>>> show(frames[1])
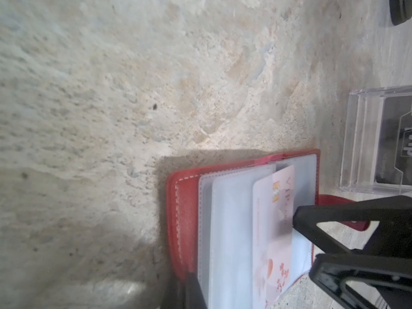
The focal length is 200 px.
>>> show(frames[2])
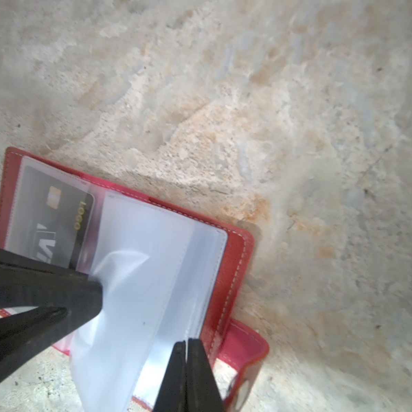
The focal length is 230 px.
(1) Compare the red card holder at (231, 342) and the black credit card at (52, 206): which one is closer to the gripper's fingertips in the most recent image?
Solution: The red card holder
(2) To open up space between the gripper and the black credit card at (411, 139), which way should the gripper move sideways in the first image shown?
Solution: Left
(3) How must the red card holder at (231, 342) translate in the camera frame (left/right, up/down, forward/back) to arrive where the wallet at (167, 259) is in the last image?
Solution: 0.033 metres to the left / 0.038 metres up / 0.004 metres forward
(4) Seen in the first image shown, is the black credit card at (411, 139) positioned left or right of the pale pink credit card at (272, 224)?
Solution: Right
